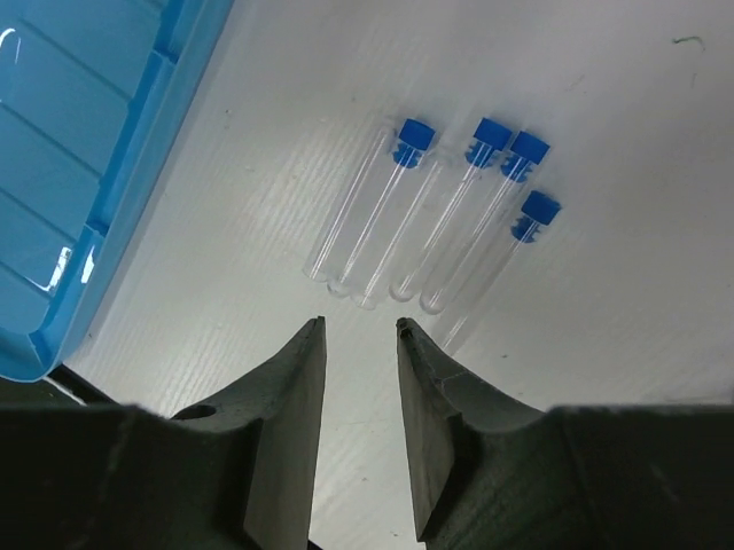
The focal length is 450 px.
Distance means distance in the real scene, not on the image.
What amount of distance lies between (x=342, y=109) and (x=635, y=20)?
0.110m

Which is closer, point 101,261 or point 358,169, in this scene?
point 358,169

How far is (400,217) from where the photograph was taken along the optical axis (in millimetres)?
195

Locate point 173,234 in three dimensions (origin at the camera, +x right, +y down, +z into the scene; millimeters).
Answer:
(-97, -21, 224)

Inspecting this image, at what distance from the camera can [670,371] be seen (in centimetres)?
19.0

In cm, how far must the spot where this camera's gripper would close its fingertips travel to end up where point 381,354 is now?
7.3

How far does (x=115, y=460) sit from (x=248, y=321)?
0.664 feet

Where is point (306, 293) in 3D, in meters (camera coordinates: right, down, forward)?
(-0.029, 0.008, 0.217)

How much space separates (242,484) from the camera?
0.182 feet

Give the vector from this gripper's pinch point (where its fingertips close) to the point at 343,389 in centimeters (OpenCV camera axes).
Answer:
(-1.0, 4.1, 8.1)

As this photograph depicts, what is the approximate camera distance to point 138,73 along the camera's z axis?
19.5 cm

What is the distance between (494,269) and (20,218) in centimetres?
24.3

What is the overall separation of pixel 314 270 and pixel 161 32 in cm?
12.1

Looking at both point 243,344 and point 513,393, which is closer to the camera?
point 513,393

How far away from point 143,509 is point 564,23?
0.615ft

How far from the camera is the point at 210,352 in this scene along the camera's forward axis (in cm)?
24.2

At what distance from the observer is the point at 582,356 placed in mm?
196

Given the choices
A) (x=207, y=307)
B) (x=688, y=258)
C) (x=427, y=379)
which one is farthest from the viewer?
(x=207, y=307)

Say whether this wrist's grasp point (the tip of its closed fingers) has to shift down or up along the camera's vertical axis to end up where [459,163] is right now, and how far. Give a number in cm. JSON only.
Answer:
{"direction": "up", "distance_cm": 6.3}

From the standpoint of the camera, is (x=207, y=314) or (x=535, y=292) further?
(x=207, y=314)

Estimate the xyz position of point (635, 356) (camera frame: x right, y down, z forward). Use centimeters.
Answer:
(11.6, 3.5, 19.1)

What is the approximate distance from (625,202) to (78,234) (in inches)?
10.08

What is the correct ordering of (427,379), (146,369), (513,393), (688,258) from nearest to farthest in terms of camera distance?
(427,379) < (688,258) < (513,393) < (146,369)

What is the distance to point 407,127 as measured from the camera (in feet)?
0.571

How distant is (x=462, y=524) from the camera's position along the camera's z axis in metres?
0.064

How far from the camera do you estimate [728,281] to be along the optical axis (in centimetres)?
17.3

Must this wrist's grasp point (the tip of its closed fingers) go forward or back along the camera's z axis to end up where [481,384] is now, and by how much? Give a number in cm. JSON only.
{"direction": "back", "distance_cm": 5.8}
